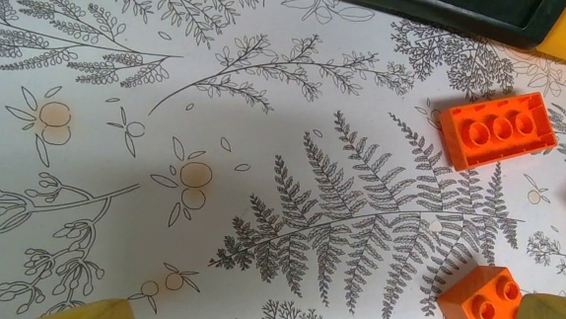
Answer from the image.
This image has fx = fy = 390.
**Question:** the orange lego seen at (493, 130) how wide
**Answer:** 3.2 cm

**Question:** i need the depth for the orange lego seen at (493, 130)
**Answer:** 19.8 cm

